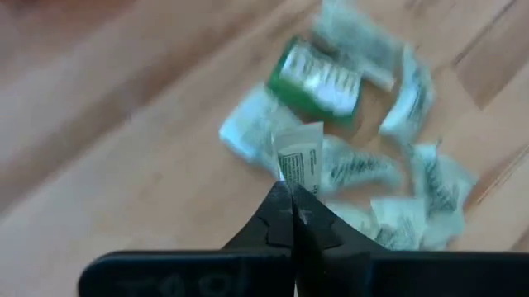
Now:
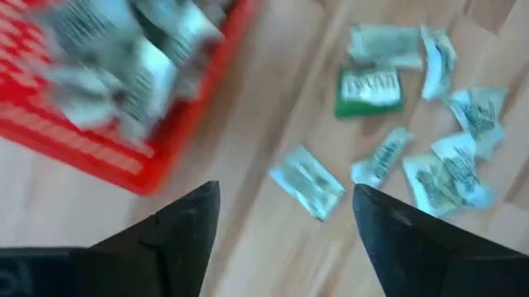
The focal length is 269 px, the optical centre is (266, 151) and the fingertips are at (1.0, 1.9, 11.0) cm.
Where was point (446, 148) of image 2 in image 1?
[389, 212]
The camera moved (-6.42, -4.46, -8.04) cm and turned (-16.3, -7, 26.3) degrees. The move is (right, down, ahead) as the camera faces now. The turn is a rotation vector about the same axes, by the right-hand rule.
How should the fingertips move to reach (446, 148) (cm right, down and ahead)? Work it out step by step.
Same point in image 1: (389, 212)
Lens distortion: small
Without the rotation = (389, 212) rotated by (16.3, 7, -26.3) degrees = (429, 65)
Shift in y = 65 - 148 = -83 px
Pixels from centre = 65 - 151 = -86 px
Depth = (focal length × move down - pixels from centre × move ahead) / shift = (269 × (-4.46) - (-86) × (-8.04)) / (-83) = (-1199.74 - 691.44) / (-83) = -1891.18 / (-83) = 22.8 cm
Right of the camera ≈ 15.5 cm
Down from the camera ≈ -0.2 cm
From the fingertips = (right, down, depth) - fingertips = (15.5, -0.2, 22.8) - (1.0, 1.9, 11.0) = (14.5, -2.1, 11.8) cm
Between the fingers? no
